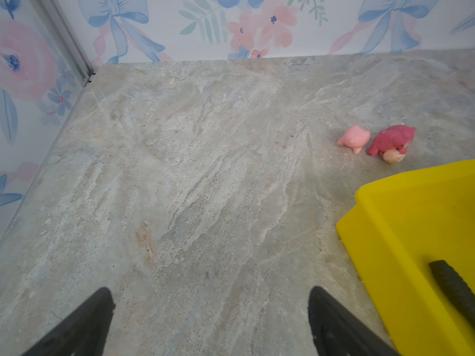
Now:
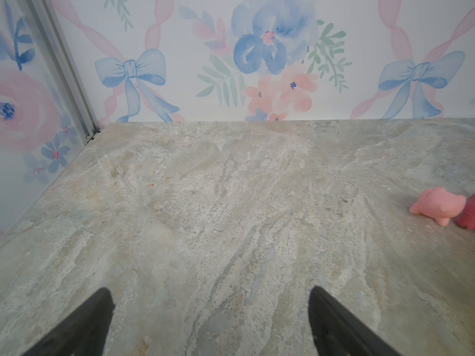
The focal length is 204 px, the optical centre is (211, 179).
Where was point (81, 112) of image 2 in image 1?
[74, 55]
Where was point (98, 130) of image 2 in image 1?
[92, 72]
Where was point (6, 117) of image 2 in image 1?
[15, 68]
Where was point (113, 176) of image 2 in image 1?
[112, 118]
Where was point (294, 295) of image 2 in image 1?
[237, 199]
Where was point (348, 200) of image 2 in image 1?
[294, 135]
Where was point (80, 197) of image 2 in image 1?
[90, 136]
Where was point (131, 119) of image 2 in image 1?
[121, 60]
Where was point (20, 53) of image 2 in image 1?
[8, 0]
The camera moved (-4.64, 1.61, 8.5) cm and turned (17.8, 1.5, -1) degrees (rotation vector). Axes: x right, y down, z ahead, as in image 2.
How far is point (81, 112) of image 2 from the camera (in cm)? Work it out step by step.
Match in image 1: (74, 55)
Lens distortion: small, but non-square pixels can throw off triangulation
Depth by eye: about 44.9 cm
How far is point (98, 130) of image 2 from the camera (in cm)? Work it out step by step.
Match in image 1: (92, 72)
Lens distortion: small, but non-square pixels can throw off triangulation
Depth by eye: about 48.7 cm
